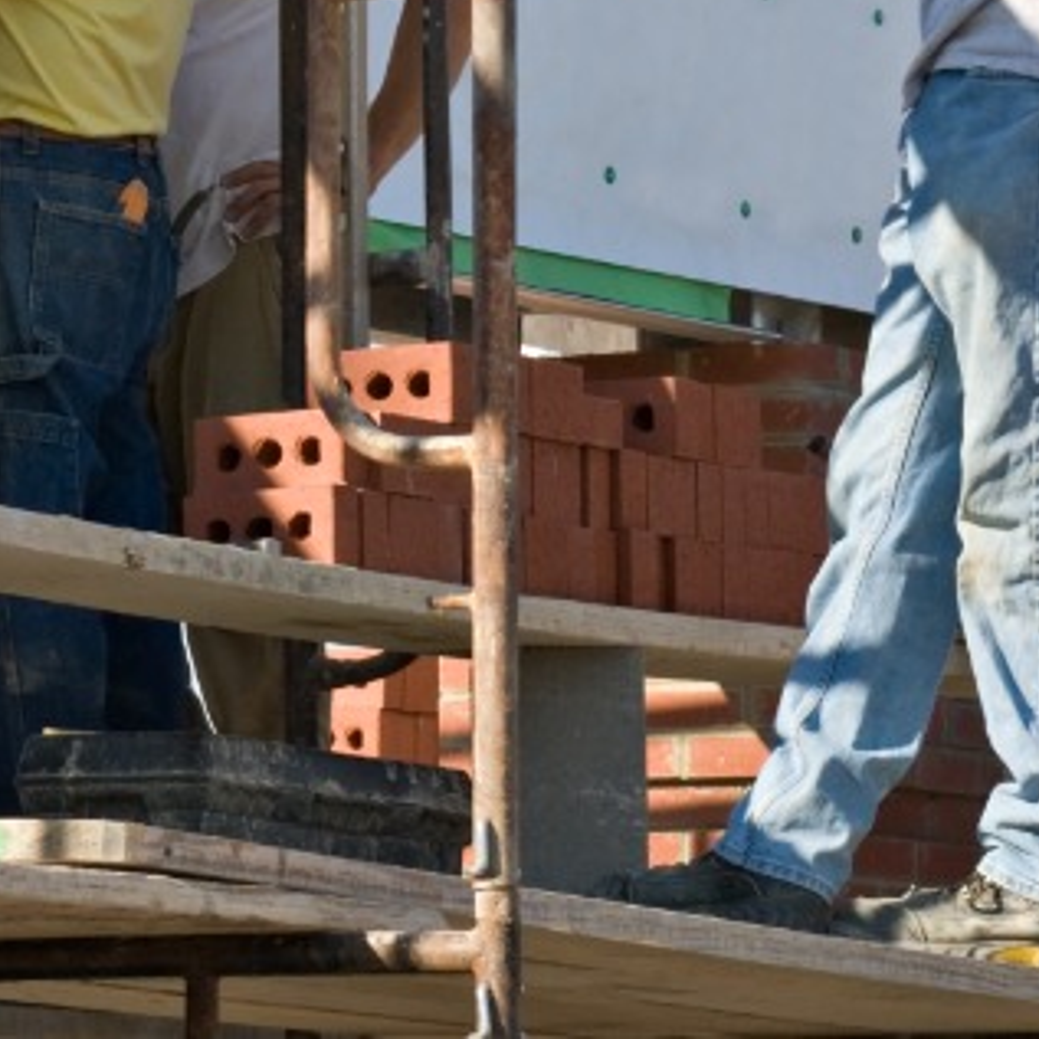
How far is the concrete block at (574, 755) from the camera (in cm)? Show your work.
Edge pixels: (582, 646), (581, 894)
Real size ≈ 35.0 cm
Size in pixels = √((582 − 581)² + (894 − 646)²) = 248 px
Focal length ≈ 10830 px
Distance from the camera = focal length × real size / size in pixels = 10830 × 35.0 / 248 = 1528.4 cm
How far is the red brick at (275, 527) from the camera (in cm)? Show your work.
Edge pixels: (186, 511), (364, 529)
Real size ≈ 24.0 cm
Size in pixels = √((364 − 186)² + (529 − 511)²) = 179 px
Distance from the camera = focal length × real size / size in pixels = 10830 × 24.0 / 179 = 1452.1 cm
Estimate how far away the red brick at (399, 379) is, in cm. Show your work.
Edge pixels: (342, 372), (472, 372)
Real size ≈ 17.7 cm
Size in pixels = 472 − 342 = 130 px
Distance from the camera = focal length × real size / size in pixels = 10830 × 17.7 / 130 = 1474.5 cm
